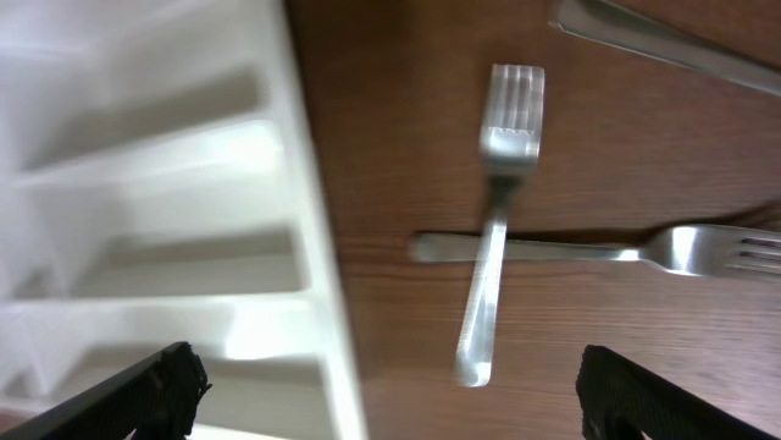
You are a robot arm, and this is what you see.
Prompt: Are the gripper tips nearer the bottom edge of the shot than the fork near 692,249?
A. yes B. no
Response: A.

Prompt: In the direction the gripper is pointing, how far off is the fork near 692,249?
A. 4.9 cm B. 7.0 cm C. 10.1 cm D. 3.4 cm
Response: C.

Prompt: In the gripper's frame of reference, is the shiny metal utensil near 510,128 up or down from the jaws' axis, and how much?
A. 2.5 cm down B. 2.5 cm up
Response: B.

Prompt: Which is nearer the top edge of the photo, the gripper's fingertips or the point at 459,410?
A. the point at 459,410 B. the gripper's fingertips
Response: B.

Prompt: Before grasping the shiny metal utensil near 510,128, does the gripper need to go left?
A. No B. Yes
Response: A.

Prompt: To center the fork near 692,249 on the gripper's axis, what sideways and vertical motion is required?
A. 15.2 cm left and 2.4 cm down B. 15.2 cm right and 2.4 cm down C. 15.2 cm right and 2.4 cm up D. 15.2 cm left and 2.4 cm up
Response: B.

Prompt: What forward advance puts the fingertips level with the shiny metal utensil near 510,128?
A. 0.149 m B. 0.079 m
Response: A.

